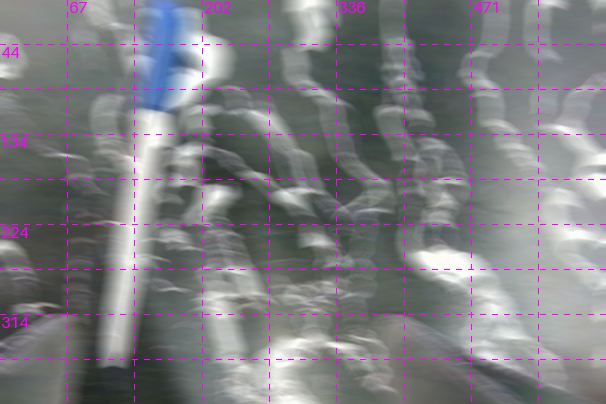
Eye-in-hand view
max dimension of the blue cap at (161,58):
0.04 m
